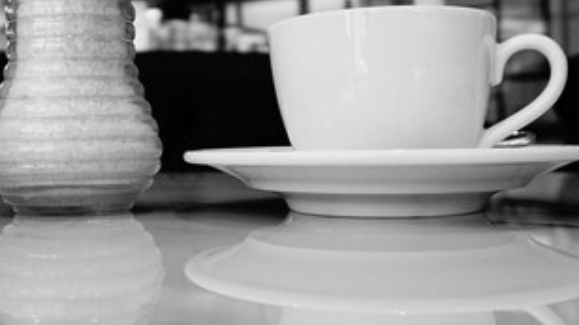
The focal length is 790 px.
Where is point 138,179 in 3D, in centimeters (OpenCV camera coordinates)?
(-9, 1, 45)

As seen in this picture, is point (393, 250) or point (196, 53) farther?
point (196, 53)

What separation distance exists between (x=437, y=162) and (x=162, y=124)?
1.16 meters

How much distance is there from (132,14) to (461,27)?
0.65 feet

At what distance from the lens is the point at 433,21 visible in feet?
1.50

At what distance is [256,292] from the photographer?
0.81 feet

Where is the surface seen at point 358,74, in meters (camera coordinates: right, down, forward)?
(0.04, -0.05, 0.46)

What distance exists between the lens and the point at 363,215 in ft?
1.47

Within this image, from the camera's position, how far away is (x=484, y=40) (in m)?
0.49

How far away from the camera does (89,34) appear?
1.44 feet

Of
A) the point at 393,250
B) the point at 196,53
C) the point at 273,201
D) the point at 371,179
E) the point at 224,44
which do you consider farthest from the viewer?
the point at 224,44

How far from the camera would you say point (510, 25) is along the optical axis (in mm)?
3649

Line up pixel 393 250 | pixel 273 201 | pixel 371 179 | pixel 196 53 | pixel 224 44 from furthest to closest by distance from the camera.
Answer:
pixel 224 44, pixel 196 53, pixel 273 201, pixel 371 179, pixel 393 250

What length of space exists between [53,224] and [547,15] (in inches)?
142

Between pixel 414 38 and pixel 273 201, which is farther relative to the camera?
pixel 273 201

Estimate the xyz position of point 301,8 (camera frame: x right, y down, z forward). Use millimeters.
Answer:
(53, -677, 3431)

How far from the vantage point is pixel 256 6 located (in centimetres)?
337

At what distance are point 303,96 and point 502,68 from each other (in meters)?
0.14

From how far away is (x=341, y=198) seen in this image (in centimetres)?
44

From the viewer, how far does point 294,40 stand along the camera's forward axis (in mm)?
483

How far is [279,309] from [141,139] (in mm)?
237

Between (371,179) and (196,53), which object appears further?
(196,53)

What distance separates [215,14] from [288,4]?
1.23 feet
